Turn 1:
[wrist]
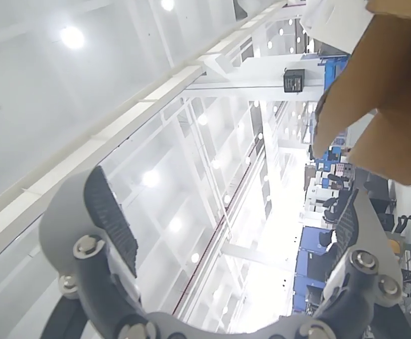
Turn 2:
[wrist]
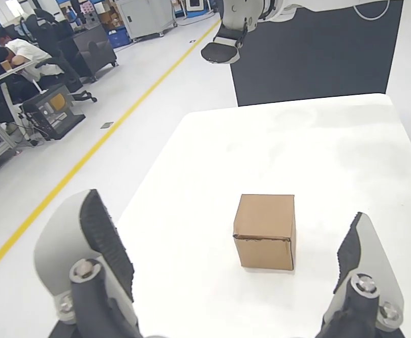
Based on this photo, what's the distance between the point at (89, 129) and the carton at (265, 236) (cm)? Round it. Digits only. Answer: 291
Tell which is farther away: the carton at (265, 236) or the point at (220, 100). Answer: point at (220, 100)
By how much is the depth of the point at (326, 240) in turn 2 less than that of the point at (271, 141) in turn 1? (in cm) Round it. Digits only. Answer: 1263
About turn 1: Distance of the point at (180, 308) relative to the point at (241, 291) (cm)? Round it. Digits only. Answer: 365
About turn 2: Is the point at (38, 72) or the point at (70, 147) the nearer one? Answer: point at (70, 147)
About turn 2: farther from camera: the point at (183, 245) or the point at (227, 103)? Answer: point at (227, 103)
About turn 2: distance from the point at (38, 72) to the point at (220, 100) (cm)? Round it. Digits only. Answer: 215
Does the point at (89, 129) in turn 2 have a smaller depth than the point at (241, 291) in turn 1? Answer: yes
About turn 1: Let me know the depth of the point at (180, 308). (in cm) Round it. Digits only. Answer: 1105
